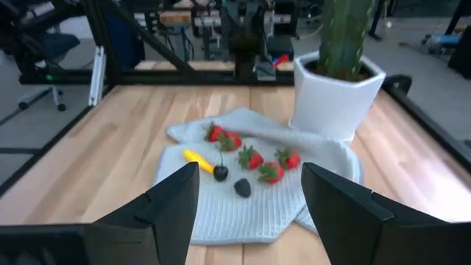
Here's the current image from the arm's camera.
> How far does the hand have to reach forward to get level with the dark berry @ x=243, y=185, in centimetres? Roughly is fine. Digits only.
20
> To aim at the dark berry @ x=243, y=185, must I shift up or down in what my camera sees?
down
> how far the cloth @ x=236, y=219 from gripper fingers
(in centimetres) Roughly is fine. Digits only.
23
